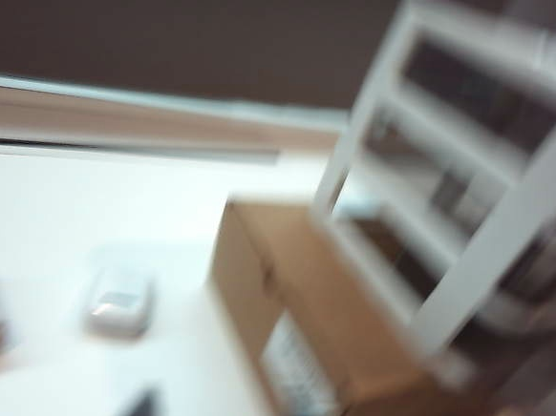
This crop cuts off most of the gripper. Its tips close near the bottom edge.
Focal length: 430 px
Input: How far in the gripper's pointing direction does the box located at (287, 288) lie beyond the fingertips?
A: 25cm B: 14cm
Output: B
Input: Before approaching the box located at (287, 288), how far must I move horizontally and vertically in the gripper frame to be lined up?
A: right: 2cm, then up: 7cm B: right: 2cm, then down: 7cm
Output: B
